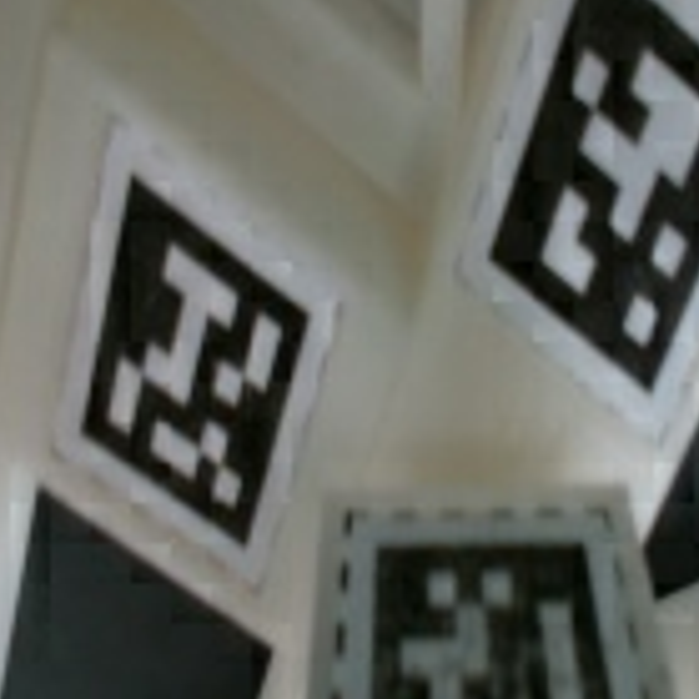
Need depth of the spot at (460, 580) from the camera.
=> 73 mm
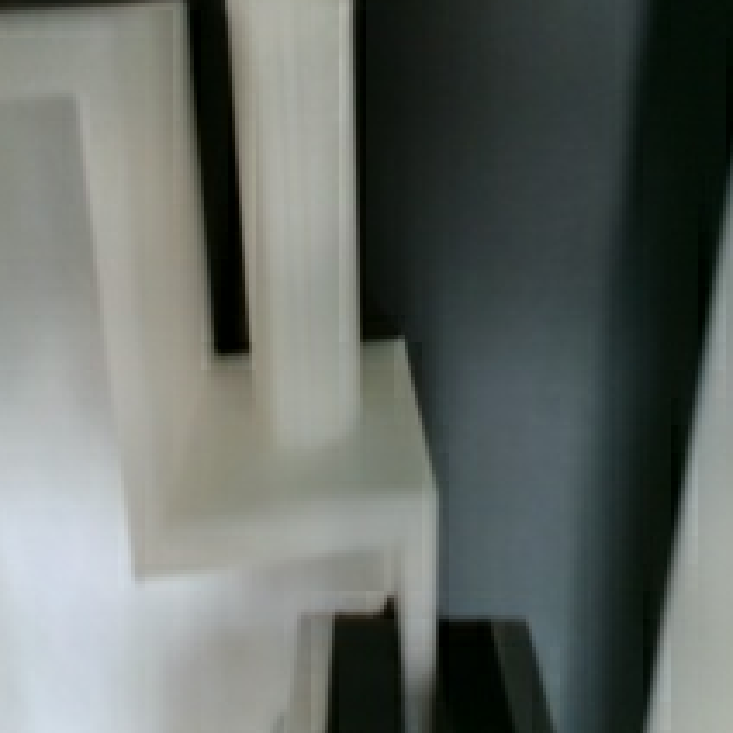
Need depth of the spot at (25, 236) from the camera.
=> 78 mm
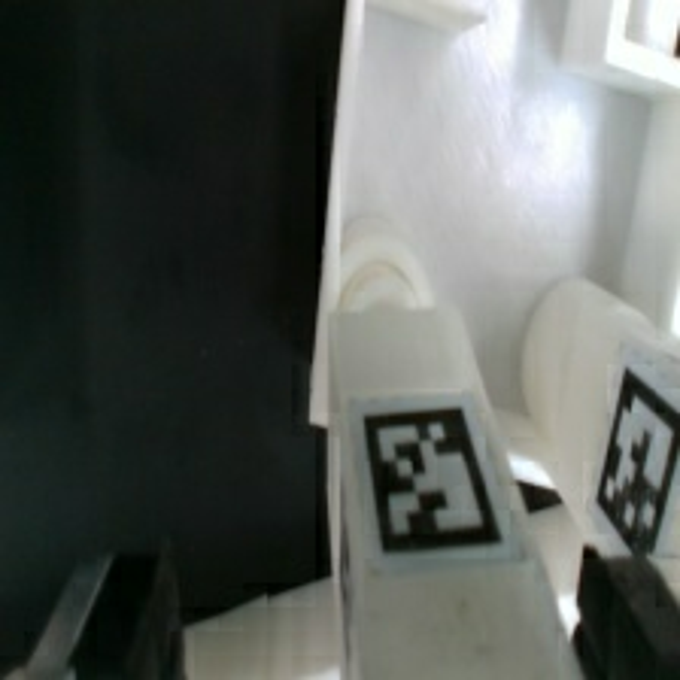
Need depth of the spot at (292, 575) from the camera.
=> 169 mm
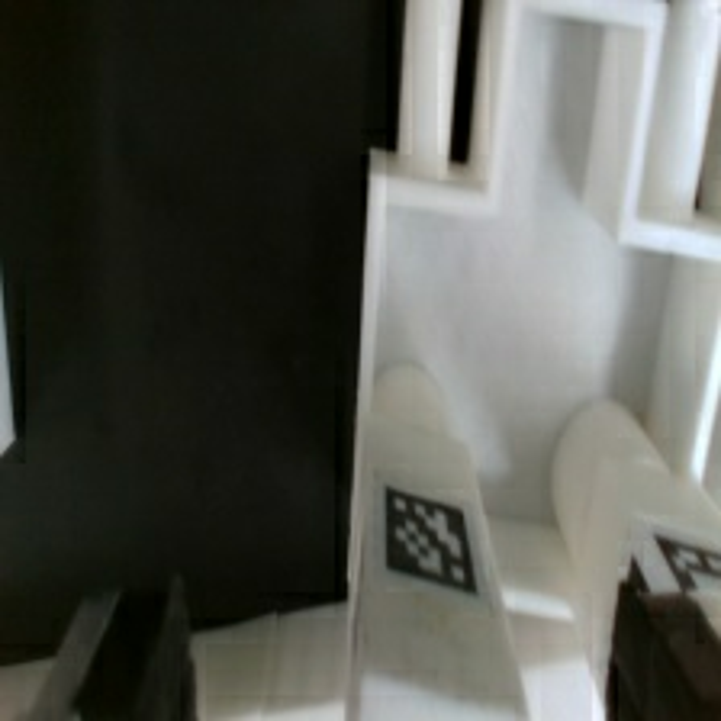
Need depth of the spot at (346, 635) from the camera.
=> 182 mm
